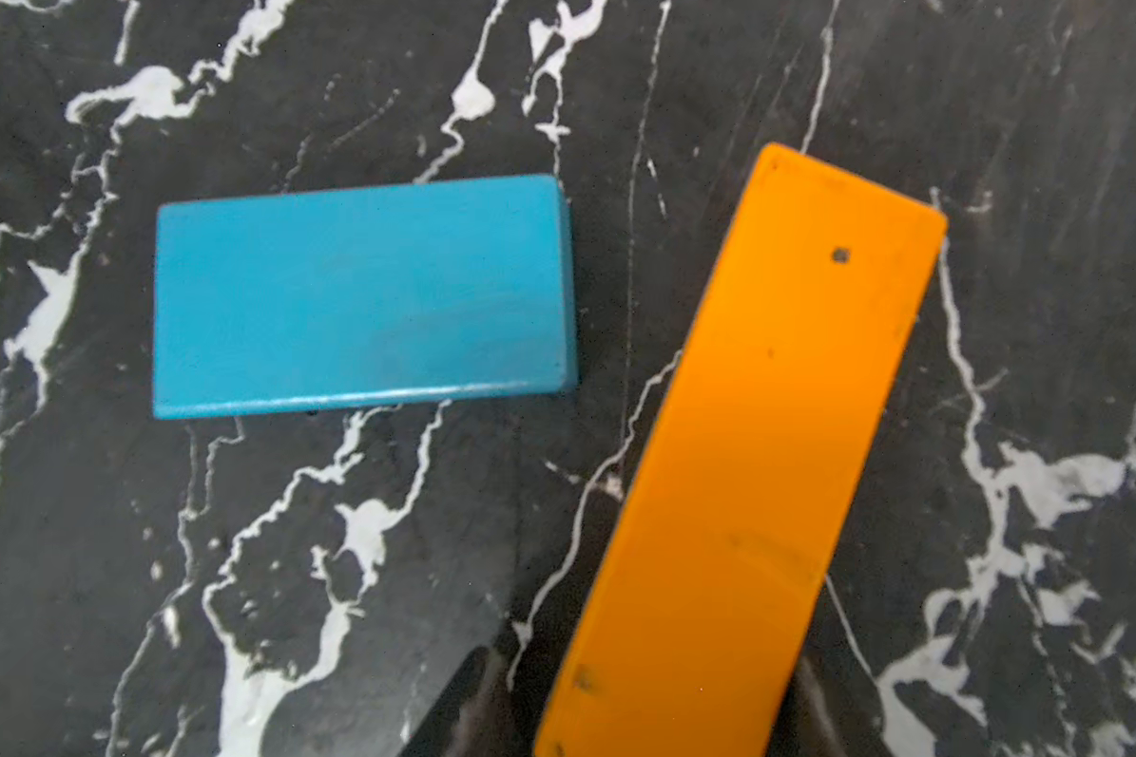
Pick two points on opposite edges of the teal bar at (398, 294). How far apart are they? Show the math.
Actual size ≈ 5.8 cm
Opposite edges: (154, 312), (573, 282)
Apparent size = sqrt((573 - 154)^2 + (312 - 282)^2) = 420 px
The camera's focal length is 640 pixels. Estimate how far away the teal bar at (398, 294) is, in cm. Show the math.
Depth = focal length * actual size / apparent size = 640 * 5.8 / 420 = 8.8 cm
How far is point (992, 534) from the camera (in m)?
0.097
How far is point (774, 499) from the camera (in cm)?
8.4
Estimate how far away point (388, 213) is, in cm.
9.0
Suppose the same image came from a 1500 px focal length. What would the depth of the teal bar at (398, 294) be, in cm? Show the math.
Depth = focal length * actual size / apparent size = 1500 * 5.8 / 420 = 20.7 cm
